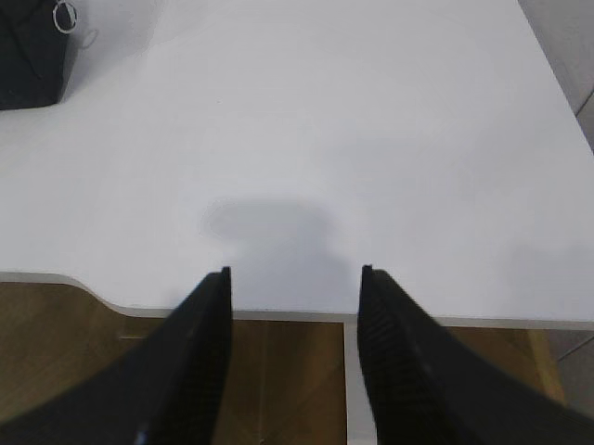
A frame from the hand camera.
[request] Would the hand remain short of the bag at x=35, y=27 following a 17 cm forward move along its axis?
[reply] Yep
[request] Sideways, where's the bag at x=35, y=27 compared to the fingertips? Round it. Tell me briefly.
[reply] Close to 22 cm left.
[request] How far above or below the gripper's pointing line is the bag at x=35, y=27 in the wrist camera image? Round it. Tell me briefly.
[reply] A correction of 5 cm up.
